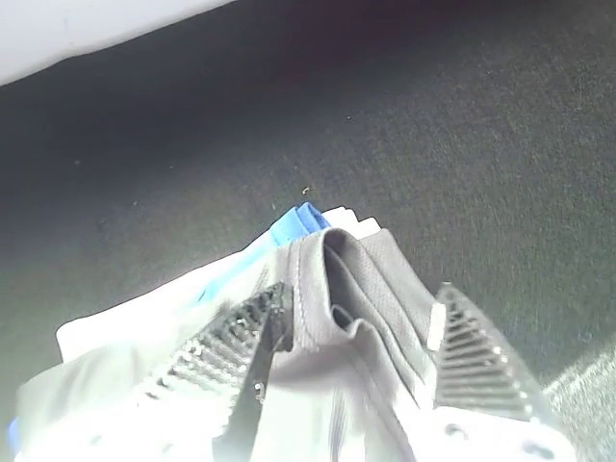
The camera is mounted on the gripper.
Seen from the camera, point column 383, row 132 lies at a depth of 10.6 in.
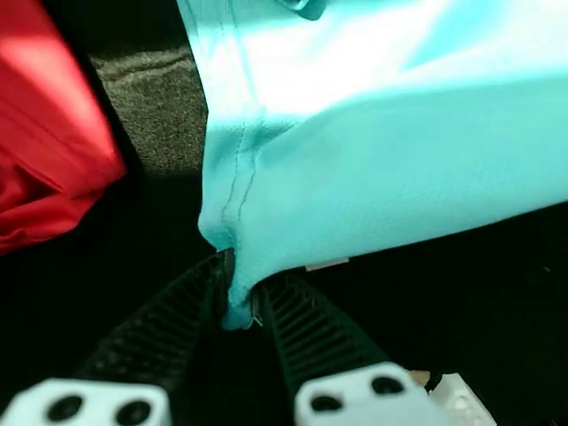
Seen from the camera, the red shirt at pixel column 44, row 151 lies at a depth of 7.1 in.
